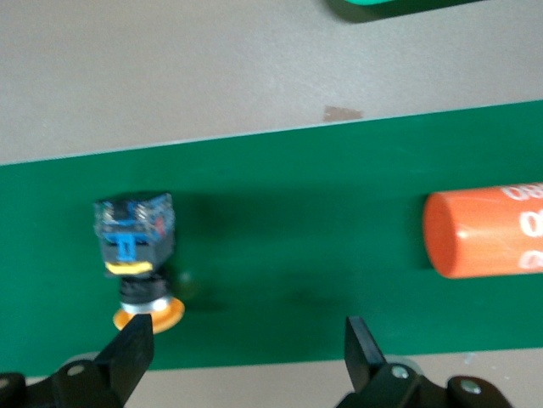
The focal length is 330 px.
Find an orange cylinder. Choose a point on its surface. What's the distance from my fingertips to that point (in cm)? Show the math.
Where the fingertips would meet: pixel (252, 325), depth: about 16.4 cm
Orange cylinder: pixel (484, 235), depth: about 15.9 cm
Forward = object depth - fingertip depth = 15.9 - 16.4 = -0.5 cm
Right of the fingertips: about 11.4 cm
Down from the fingertips: about -4.5 cm
Straight-line distance = sqrt(forward^2 + right^2 + down^2) = sqrt((-0.5)^2 + 11.4^2 + (-4.5)^2) = 12.3 cm
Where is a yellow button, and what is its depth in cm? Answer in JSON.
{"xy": [129, 269], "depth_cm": 17.0}
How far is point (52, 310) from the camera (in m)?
0.218
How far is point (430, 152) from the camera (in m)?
0.183
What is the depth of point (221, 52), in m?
0.247
